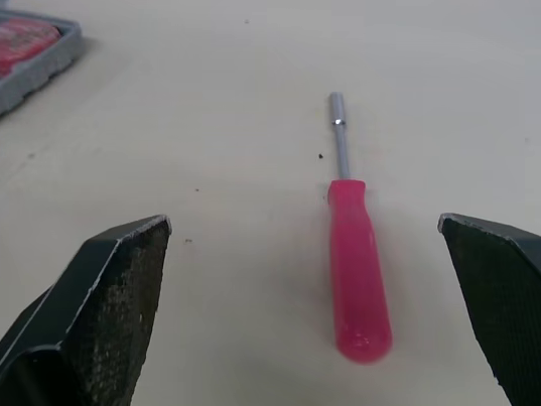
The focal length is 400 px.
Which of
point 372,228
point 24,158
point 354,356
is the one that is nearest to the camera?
point 354,356

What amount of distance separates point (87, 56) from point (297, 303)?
248 millimetres

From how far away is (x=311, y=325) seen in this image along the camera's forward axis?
151 millimetres

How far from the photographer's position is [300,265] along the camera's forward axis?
17.0 cm

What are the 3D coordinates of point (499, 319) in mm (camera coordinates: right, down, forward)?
(44, 23, 76)

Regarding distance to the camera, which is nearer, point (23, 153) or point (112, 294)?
point (112, 294)

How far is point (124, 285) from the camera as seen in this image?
0.236 ft

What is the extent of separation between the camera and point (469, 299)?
88 millimetres

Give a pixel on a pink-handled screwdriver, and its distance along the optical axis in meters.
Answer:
(358, 266), 0.158 meters

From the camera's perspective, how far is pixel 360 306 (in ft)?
0.480

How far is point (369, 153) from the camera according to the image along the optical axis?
0.216 meters

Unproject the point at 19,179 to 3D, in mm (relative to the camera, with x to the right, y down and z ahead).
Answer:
(-134, -12, 209)

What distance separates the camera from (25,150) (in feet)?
0.737

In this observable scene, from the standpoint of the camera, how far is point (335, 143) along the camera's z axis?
0.223 m

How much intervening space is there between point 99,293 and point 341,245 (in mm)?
119

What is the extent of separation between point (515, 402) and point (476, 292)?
0.022 m

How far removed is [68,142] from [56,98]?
1.93 inches

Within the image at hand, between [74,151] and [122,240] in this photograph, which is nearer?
[122,240]
